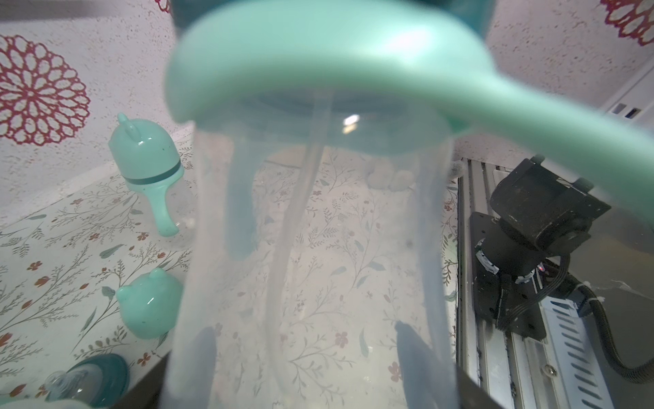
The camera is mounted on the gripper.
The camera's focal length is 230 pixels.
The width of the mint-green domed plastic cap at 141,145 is 68mm.
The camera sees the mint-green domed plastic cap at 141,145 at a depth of 253mm.
